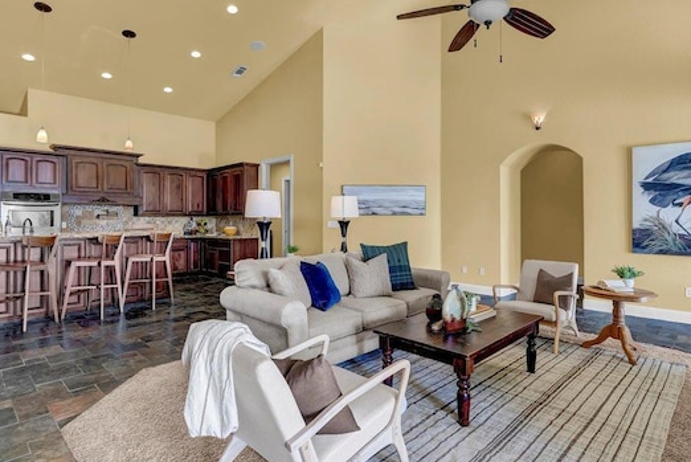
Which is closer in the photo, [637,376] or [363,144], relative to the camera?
[637,376]

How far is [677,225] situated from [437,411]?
405 centimetres

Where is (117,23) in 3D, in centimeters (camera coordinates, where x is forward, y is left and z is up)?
(579, 333, 305)

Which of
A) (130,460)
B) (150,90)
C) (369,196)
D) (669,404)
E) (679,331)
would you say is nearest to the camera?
(130,460)

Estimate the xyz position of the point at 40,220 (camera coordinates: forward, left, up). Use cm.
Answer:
(701, 524, 20)

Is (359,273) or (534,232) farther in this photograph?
(534,232)

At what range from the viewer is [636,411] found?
2510mm

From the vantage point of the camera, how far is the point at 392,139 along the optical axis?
258 inches

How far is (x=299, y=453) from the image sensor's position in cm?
150

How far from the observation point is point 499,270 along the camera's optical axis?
20.2 ft

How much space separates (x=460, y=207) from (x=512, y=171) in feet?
3.44

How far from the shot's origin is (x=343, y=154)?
642 centimetres

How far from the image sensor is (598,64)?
499cm

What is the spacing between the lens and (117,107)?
26.2 ft

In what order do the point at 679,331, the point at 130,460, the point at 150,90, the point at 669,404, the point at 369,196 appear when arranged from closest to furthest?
1. the point at 130,460
2. the point at 669,404
3. the point at 679,331
4. the point at 369,196
5. the point at 150,90

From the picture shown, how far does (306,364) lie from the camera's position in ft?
5.38

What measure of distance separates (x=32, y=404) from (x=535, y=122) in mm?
6257

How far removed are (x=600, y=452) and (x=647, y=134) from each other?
4258mm

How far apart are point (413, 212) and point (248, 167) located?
11.5 feet

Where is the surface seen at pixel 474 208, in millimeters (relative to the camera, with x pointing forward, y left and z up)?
(6393, -2162, 383)

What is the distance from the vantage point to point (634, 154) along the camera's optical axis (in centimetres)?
470

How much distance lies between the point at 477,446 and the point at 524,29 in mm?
3549

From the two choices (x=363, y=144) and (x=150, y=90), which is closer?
(x=363, y=144)
